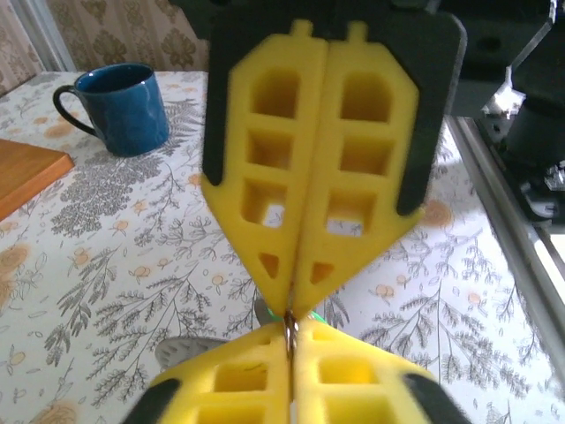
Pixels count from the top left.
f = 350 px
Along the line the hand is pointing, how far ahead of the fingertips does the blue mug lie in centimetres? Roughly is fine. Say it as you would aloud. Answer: Thirty-one centimetres
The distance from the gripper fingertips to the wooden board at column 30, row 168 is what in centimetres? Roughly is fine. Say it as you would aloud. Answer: Forty-two centimetres
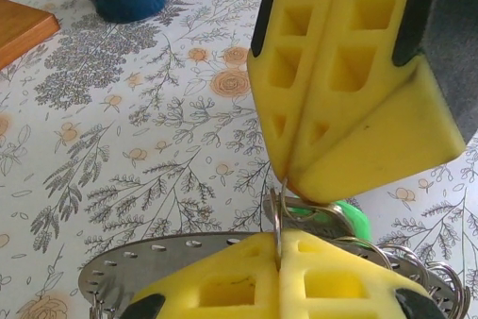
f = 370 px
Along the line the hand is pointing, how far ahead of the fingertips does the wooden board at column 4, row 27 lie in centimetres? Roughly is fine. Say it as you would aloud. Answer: Thirty centimetres
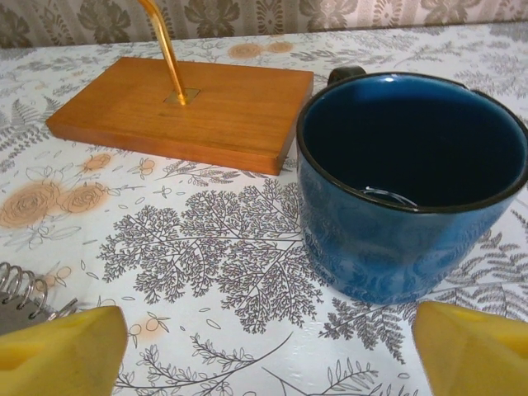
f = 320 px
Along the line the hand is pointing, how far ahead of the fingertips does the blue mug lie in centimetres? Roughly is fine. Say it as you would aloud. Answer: Ten centimetres
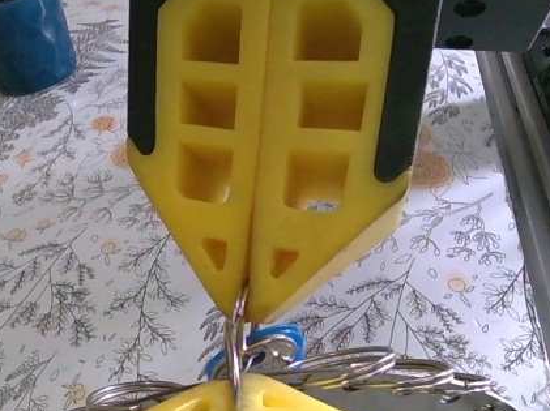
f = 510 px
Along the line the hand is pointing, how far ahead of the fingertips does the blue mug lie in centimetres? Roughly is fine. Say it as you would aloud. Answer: Thirty-seven centimetres
